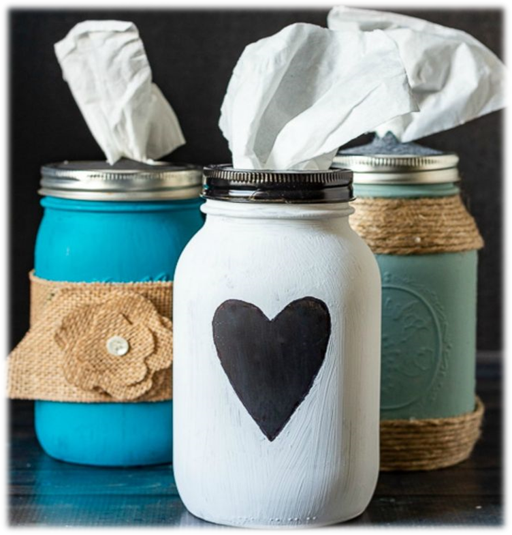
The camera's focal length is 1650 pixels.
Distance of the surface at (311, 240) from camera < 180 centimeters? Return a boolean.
True
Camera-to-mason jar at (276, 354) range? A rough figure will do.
About 80 centimeters.
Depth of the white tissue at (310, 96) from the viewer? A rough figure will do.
Close to 84 centimeters.
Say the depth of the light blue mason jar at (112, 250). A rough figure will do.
That's 89 centimeters.
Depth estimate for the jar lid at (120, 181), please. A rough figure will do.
It's roughly 89 centimeters from the lens.
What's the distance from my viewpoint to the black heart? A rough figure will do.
Roughly 80 centimeters.
